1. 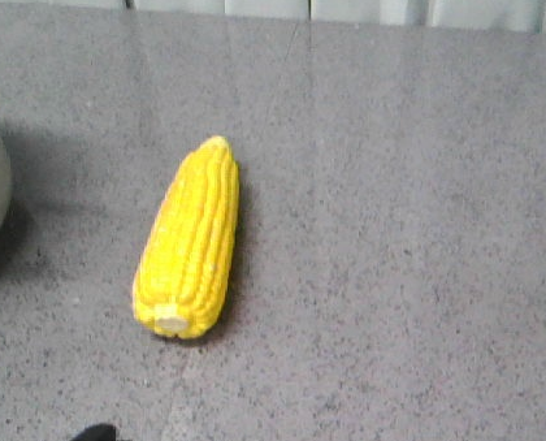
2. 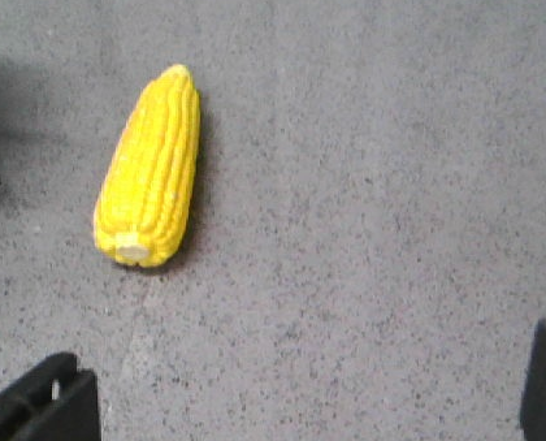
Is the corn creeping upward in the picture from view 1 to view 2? yes
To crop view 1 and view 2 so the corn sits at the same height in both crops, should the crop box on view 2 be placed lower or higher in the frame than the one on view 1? higher
